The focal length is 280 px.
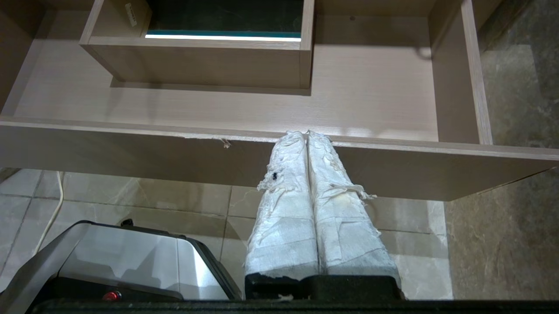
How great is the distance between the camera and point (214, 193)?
771mm

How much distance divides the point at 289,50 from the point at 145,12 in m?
0.422

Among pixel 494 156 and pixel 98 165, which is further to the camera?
pixel 98 165

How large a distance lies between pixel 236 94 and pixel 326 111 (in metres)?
0.187

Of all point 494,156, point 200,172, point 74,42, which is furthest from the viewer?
point 74,42

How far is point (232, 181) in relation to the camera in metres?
0.482

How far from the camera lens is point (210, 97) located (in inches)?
22.81

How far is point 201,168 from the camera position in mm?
436

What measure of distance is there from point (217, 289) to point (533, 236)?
51.0 centimetres

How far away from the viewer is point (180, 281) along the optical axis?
47.3 cm

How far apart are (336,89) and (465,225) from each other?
40.8 centimetres

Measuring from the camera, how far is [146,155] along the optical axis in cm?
40.2

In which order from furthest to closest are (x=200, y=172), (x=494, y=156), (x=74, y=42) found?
(x=74, y=42) → (x=200, y=172) → (x=494, y=156)

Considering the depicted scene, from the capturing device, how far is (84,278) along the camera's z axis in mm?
487

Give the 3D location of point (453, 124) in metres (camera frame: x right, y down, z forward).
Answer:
(0.287, -0.055, 0.462)

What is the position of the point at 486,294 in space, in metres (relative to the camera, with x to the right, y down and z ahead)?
(0.394, 0.262, 0.526)

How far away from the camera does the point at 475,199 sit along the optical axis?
57.7cm

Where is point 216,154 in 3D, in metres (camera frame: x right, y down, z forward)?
(-0.084, -0.003, 0.373)

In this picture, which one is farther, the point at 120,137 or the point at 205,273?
the point at 205,273

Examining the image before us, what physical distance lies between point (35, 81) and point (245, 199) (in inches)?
21.74

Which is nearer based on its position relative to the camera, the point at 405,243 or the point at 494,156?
the point at 494,156

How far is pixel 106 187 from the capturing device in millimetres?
802

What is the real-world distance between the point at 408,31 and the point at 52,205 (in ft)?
3.382
